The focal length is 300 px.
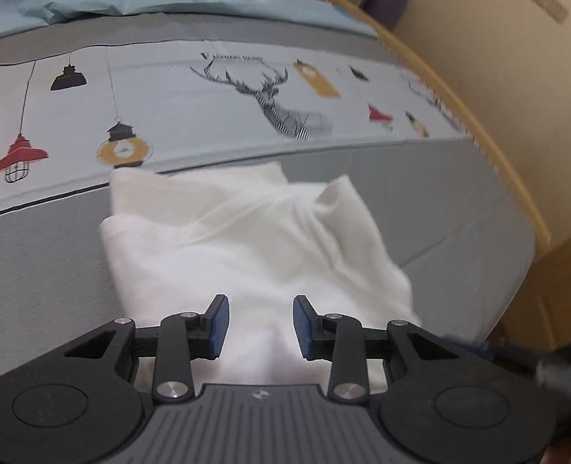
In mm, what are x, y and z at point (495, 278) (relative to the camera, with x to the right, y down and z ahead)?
(379, 83, 444)

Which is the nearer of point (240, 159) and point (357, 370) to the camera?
point (357, 370)

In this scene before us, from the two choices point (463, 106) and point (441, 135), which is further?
point (463, 106)

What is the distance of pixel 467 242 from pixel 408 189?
14.5cm

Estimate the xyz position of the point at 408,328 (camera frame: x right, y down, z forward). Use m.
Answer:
(0.043, 0.033, 0.095)

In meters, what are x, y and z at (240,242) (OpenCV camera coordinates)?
(-0.035, 0.009, 0.239)

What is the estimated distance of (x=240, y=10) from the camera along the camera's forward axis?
621 mm

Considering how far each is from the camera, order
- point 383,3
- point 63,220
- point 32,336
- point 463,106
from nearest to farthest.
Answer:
point 32,336
point 63,220
point 463,106
point 383,3

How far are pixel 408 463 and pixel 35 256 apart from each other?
0.308m

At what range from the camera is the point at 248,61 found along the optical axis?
513mm

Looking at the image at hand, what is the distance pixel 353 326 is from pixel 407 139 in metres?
0.565

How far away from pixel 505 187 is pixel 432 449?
892 mm

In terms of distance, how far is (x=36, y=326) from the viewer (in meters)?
0.182

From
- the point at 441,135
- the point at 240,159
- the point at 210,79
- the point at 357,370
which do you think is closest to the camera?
the point at 357,370

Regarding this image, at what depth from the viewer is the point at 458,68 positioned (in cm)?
106.2

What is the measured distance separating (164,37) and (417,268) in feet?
2.000

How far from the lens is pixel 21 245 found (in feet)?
0.680

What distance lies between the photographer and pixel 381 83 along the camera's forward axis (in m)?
0.692

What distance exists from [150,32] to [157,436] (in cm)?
66.6

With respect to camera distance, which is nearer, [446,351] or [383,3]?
[446,351]

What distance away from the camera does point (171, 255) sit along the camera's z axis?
212mm

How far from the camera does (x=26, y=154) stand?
253 millimetres

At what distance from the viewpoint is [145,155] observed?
0.318m
